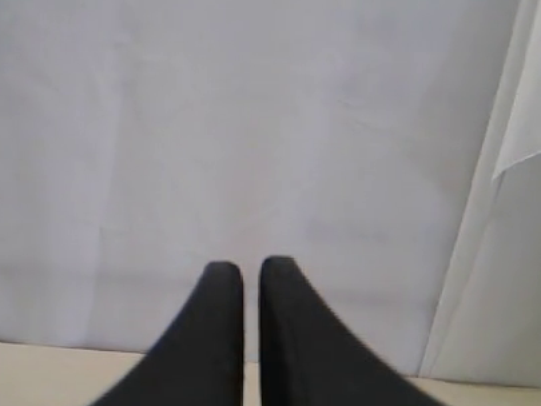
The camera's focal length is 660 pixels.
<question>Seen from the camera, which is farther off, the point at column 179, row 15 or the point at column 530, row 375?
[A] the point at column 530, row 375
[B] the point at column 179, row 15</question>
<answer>A</answer>
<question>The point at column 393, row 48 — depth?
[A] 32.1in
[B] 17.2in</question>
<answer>A</answer>
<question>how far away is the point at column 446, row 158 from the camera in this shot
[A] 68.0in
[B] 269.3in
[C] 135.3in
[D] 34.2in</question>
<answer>D</answer>
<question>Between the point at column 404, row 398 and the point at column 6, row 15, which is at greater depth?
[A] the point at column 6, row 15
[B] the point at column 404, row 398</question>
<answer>A</answer>
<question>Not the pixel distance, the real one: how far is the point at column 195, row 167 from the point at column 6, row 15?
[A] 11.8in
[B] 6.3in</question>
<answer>A</answer>
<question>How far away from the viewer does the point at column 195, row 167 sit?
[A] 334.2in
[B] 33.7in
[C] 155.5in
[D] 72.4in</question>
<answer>B</answer>
